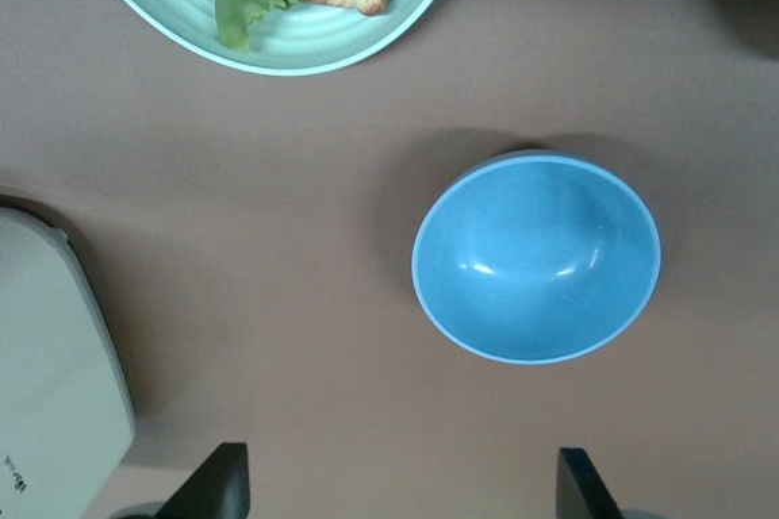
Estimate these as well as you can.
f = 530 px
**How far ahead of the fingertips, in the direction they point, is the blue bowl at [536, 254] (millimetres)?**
The blue bowl at [536, 254] is 179 mm ahead.

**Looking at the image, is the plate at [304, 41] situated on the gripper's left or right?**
The plate at [304, 41]? left.

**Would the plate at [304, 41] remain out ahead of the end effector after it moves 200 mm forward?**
no

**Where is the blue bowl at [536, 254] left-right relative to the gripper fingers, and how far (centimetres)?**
7.4 cm to the right.

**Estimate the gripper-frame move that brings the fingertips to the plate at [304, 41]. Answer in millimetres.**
Shift 59 mm to the left, 176 mm up and 126 mm forward.

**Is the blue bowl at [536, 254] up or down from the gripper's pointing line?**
Go up.

